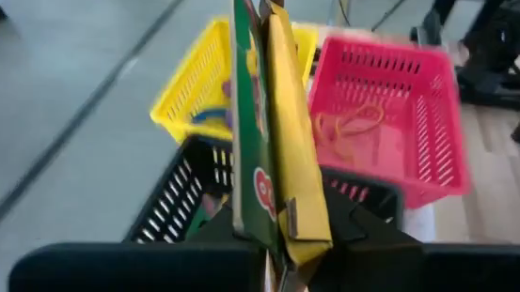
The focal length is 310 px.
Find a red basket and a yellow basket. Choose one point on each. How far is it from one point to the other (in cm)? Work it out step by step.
Red basket: at (396, 77), depth ≈ 31.3 cm
Yellow basket: at (193, 95), depth ≈ 29.5 cm
Gap across the image ≈ 20.7 cm
Depth gap = 31.3 − 29.5 = 1.8 cm
Distance = √(gap across the image² + depth gap²) = √(20.7² + 1.8²) = 20.8 cm
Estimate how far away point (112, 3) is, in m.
2.01
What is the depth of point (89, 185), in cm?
114.1
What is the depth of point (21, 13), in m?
1.98
